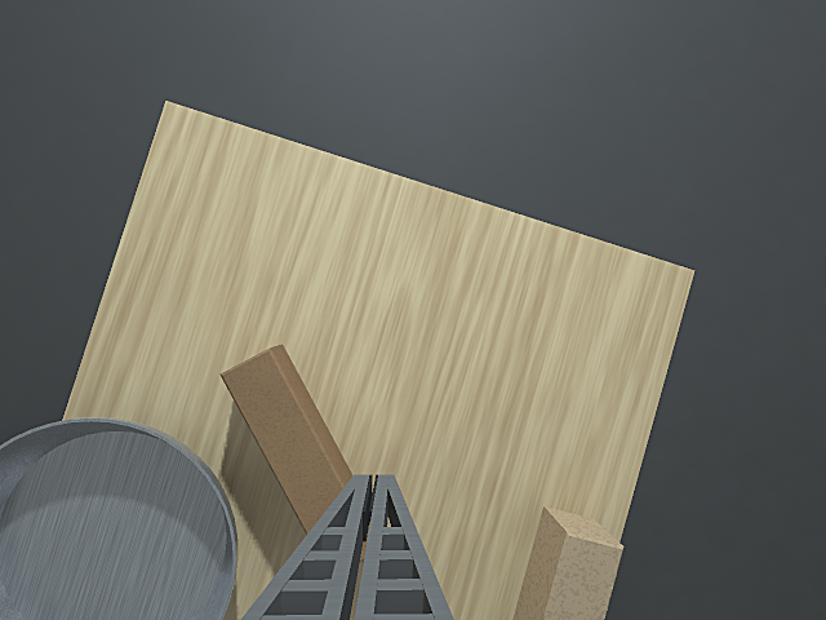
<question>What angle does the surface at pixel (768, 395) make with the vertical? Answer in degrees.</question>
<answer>Roughly 90 deg.</answer>
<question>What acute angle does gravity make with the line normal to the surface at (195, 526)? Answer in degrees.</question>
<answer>Roughly 0 deg.</answer>
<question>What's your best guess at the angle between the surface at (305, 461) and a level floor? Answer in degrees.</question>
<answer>Roughly 0 deg.</answer>
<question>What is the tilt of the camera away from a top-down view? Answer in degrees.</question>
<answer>Roughly 5 deg.</answer>
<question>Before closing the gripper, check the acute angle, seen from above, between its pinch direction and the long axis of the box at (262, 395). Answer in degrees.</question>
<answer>Roughly 63 deg.</answer>
